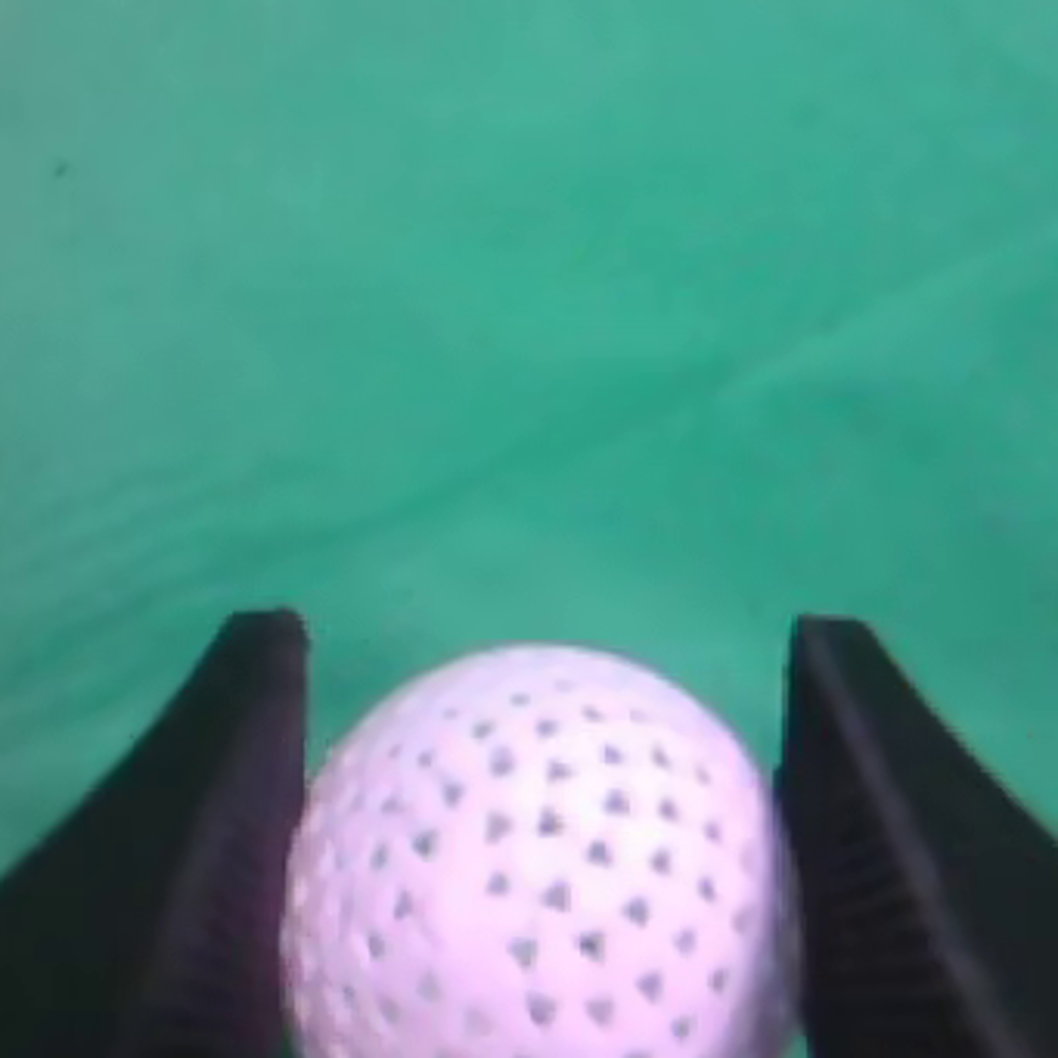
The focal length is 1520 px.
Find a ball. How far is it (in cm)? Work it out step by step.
Position in the image: (538, 895)
Endpoints: (290, 888), (783, 888)
Span in the image = 783 - 290 = 493 px
True span ≈ 3.3 cm
Distance = focal length * true span / span in the image = 1520 * 3.3 / 493 = 10.2 cm
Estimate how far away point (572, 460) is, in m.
0.197
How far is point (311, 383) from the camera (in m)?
0.200
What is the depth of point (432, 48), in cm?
19.1
